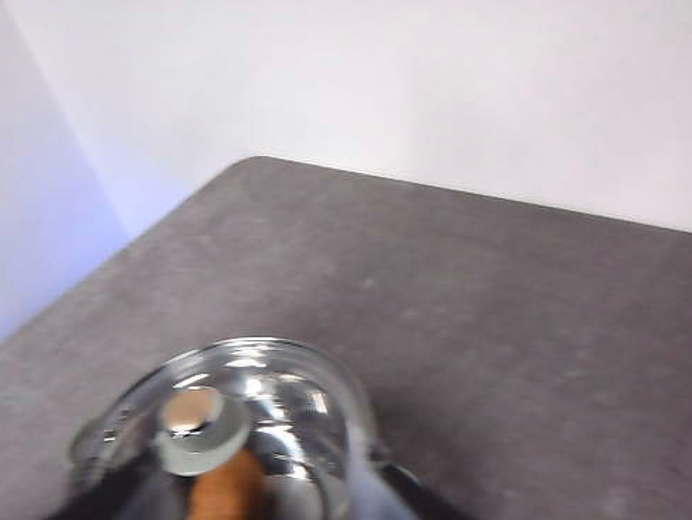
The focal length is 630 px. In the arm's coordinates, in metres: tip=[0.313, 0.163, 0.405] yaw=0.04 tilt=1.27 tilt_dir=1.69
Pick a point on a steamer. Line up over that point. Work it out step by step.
Steamer: pixel (103, 429)
Where the gripper would land: below the image
Offset right in the image: about -0.194 m
Offset up in the image: about 0.271 m
Image right, in the arm's axes = (cos(yaw), sin(yaw)) = (cos(0.04), sin(0.04)) = (0.999, 0.040)
Image up, in the arm's axes = (-sin(yaw), cos(yaw)) = (-0.040, 0.999)
Move = offset right * image right + offset up * image up = -0.194 * (0.999, 0.040) + 0.271 * (-0.040, 0.999) = (-0.205, 0.263) m
New position = tip + move = (0.313, 0.163) + (-0.205, 0.263) = (0.108, 0.426) m
Length of the move = sqrt((-0.205)^2 + 0.263^2) = 0.333 m
Lined up before moving (within 0.02 m)? 0.333 >= 0.02, so no
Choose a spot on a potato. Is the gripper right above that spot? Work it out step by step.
Potato: pixel (225, 508)
Where the gripper would land: below the image
Offset right in the image: about -0.094 m
Offset up in the image: about 0.198 m
Image right, in the arm's axes = (cos(yaw), sin(yaw)) = (cos(0.04), sin(0.04)) = (0.999, 0.040)
Image up, in the arm's axes = (-sin(yaw), cos(yaw)) = (-0.040, 0.999)
Move = offset right * image right + offset up * image up = -0.094 * (0.999, 0.040) + 0.198 * (-0.040, 0.999) = (-0.102, 0.194) m
New position = tip + move = (0.313, 0.163) + (-0.102, 0.194) = (0.211, 0.357) m
Length of the move = sqrt((-0.102)^2 + 0.194^2) = 0.219 m
Lined up (within 0.02 m)? 0.219 >= 0.02, so no
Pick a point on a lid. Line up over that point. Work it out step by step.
Lid: pixel (278, 408)
Where the gripper would land: below the image
Offset right in the image: about -0.051 m
Offset up in the image: about 0.293 m
Image right, in the arm's axes = (cos(yaw), sin(yaw)) = (cos(0.04), sin(0.04)) = (0.999, 0.040)
Image up, in the arm's axes = (-sin(yaw), cos(yaw)) = (-0.040, 0.999)
Move = offset right * image right + offset up * image up = -0.051 * (0.999, 0.040) + 0.293 * (-0.040, 0.999) = (-0.063, 0.291) m
New position = tip + move = (0.313, 0.163) + (-0.063, 0.291) = (0.250, 0.454) m
Length of the move = sqrt((-0.063)^2 + 0.291^2) = 0.298 m
Lined up before moving (within 0.02 m)? 0.298 >= 0.02, so no
